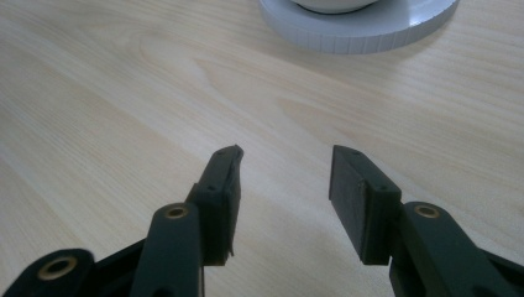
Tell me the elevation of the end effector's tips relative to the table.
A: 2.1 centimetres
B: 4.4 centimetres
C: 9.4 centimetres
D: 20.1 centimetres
B
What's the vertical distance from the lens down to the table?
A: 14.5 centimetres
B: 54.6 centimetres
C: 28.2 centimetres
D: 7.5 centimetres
A
